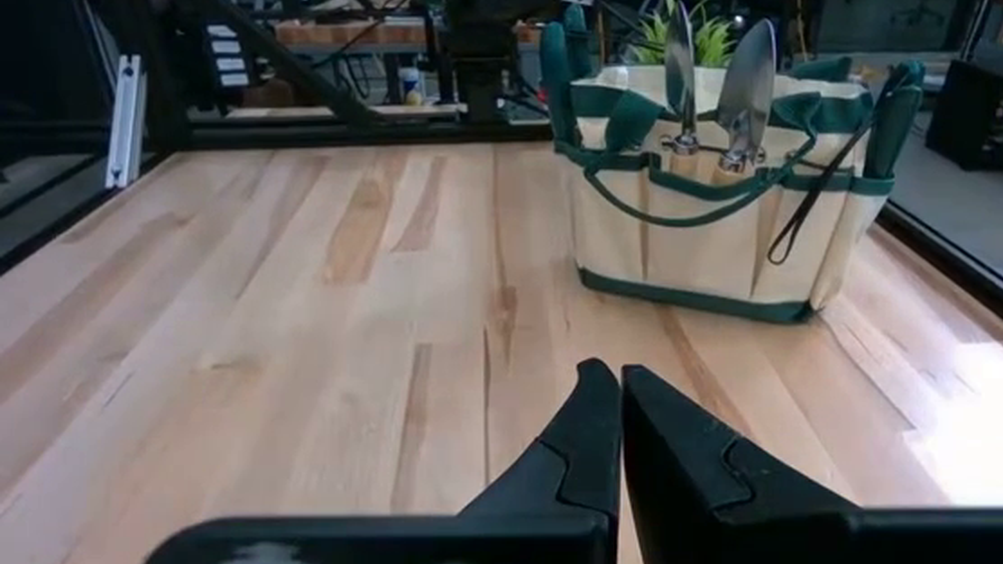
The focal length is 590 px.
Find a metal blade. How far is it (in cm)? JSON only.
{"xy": [747, 85], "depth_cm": 31.9}
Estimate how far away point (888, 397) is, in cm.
33.7
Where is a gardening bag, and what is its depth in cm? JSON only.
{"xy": [731, 247], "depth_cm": 37.5}
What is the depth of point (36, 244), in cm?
48.2
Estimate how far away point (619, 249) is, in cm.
40.7
